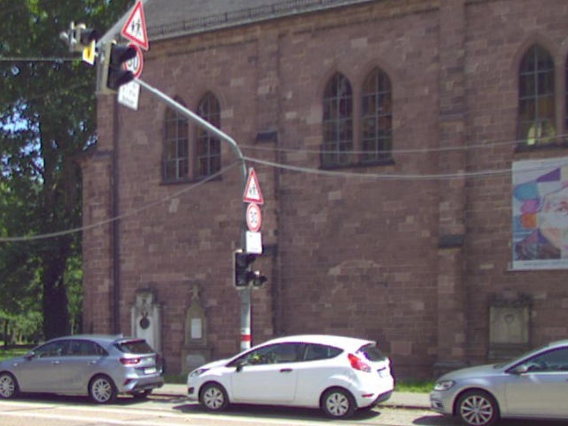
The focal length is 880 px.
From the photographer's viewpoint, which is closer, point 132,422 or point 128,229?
point 132,422

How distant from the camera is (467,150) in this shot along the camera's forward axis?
23.4 metres

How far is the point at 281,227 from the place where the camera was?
24.4 metres

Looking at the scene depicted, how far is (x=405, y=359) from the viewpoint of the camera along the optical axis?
75.9 feet

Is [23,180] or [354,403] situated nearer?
[354,403]

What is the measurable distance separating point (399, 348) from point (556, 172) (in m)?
5.26

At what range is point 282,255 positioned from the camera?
24237 millimetres

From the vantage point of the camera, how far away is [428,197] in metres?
23.5

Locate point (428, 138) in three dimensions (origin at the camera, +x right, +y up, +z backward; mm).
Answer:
(3371, 1719, -23657)

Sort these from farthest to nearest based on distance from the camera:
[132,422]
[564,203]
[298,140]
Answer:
1. [298,140]
2. [564,203]
3. [132,422]

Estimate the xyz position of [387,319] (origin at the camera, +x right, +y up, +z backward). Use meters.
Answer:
(2.49, -2.62, -23.35)

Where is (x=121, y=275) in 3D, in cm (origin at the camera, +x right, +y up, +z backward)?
(-467, -171, -2548)

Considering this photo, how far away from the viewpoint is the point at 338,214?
24000 mm

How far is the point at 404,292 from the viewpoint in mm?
23327

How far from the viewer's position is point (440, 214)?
75.1 feet

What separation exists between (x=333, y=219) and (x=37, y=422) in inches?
432

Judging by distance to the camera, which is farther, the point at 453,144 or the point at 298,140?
the point at 298,140

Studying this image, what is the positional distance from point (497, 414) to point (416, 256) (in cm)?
822

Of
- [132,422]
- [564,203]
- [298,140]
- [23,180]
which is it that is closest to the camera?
[132,422]

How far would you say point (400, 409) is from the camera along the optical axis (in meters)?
18.1

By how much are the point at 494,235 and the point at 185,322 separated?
806 cm

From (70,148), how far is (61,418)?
2071 centimetres

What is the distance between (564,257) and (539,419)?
26.1ft
